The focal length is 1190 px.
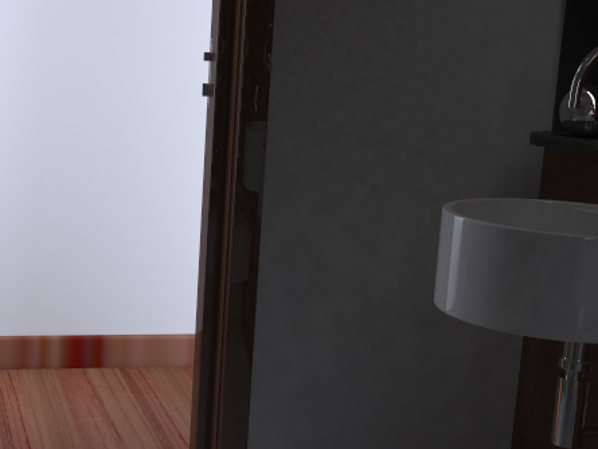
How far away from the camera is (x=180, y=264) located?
4.00 m

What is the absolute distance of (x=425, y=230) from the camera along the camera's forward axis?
2496 mm

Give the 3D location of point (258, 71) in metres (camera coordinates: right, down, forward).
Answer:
(-0.08, -0.30, 2.33)

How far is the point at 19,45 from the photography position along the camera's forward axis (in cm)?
371

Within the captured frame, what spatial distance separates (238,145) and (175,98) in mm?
1600

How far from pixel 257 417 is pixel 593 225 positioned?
775 mm

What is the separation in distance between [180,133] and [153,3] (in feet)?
1.40

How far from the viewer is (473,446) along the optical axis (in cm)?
262

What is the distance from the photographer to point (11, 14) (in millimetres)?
3691

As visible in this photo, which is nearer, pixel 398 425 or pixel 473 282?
pixel 473 282

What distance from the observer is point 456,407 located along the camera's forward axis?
2593mm

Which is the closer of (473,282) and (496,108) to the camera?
(473,282)

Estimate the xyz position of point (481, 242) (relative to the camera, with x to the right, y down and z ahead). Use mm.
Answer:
(290, 30, 1927)

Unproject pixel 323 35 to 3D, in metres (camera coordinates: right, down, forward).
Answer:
(0.05, -0.37, 2.36)

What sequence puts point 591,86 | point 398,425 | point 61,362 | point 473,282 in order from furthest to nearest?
point 61,362 → point 398,425 → point 591,86 → point 473,282

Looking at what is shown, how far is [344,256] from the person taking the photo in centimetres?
245

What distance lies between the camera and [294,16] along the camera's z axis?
2333mm

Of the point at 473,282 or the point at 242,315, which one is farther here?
the point at 242,315

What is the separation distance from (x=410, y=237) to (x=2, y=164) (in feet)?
5.72

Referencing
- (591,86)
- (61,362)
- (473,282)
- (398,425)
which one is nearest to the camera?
(473,282)

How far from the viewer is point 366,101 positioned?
2.41 m

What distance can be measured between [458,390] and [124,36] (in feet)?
5.89

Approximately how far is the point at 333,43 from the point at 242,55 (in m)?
0.19
